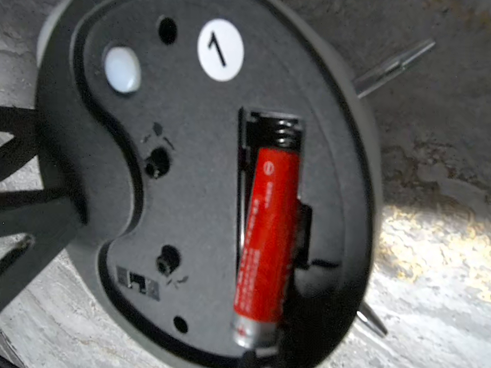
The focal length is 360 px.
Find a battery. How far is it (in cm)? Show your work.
Position in the image: (268, 249)
Opposite edges: (255, 347), (284, 119)
Size in pixels = √((284 − 255)² + (347 − 119)²) = 230 px
Actual size ≈ 5.6 cm
Distance from the camera = focal length × actual size / size in pixels = 360 × 5.6 / 230 = 8.8 cm
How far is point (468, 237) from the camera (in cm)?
12.1
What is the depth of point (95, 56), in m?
0.11
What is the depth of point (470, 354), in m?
0.13
